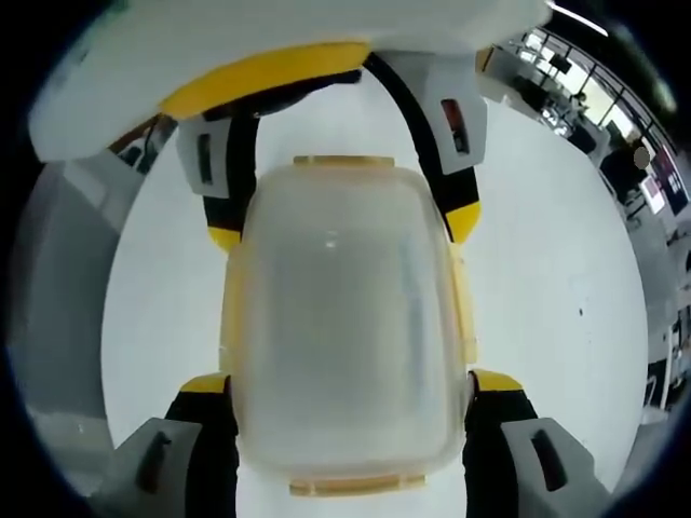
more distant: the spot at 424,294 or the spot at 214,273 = the spot at 214,273
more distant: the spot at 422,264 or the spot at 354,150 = the spot at 354,150
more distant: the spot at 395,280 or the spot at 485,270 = the spot at 485,270
